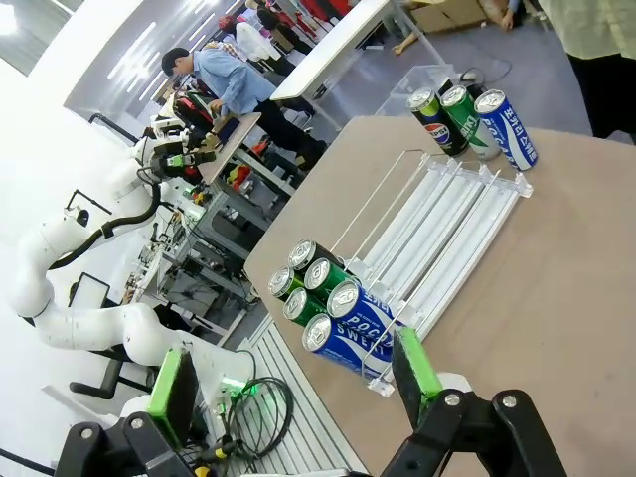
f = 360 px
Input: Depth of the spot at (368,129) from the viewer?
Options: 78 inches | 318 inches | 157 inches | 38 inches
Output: 38 inches
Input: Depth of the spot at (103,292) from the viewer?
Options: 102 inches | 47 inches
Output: 47 inches
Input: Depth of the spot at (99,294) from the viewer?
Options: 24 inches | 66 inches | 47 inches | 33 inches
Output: 47 inches
